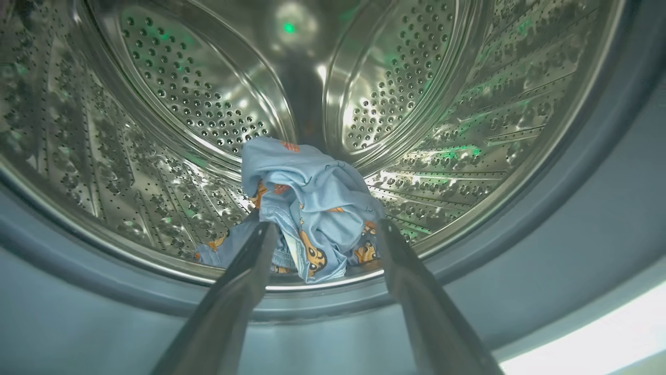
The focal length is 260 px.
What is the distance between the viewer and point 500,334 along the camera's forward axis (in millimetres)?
128

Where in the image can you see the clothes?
(312, 198)
